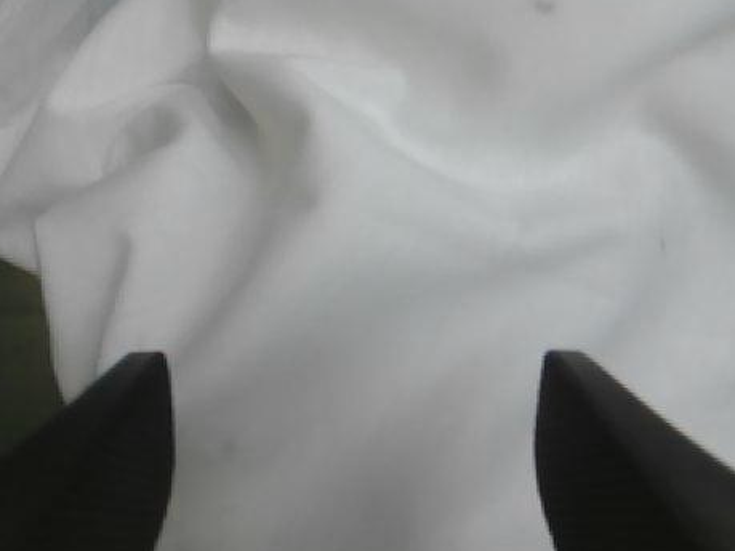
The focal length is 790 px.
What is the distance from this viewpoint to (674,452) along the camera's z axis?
0.296 feet

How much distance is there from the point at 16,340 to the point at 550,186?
16.1 cm

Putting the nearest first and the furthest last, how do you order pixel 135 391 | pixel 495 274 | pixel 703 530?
pixel 703 530 → pixel 135 391 → pixel 495 274

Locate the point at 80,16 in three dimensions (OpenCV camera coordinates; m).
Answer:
(-0.082, -0.074, 0.222)

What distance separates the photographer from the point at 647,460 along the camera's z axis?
8.8cm

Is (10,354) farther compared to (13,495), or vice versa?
(10,354)

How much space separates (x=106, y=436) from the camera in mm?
93

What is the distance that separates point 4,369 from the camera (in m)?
0.240

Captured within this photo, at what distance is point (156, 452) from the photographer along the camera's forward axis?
11.3 cm

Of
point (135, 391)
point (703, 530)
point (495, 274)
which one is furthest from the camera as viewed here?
point (495, 274)

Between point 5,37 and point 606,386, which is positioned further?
point 5,37

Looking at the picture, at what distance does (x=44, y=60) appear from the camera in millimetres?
222

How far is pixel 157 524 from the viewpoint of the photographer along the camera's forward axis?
11.6cm

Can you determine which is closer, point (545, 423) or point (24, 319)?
point (545, 423)

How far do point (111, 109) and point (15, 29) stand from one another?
0.127ft

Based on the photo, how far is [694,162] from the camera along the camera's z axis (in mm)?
213

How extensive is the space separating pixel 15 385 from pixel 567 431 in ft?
0.615

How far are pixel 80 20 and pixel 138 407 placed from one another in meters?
0.158

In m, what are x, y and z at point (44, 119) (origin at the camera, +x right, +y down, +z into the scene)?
(-0.089, -0.043, 0.214)

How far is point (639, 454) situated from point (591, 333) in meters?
0.119

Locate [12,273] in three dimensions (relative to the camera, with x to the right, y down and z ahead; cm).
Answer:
(-10.5, -0.1, 23.5)

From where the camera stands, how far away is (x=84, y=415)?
0.315 feet

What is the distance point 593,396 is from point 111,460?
59 millimetres
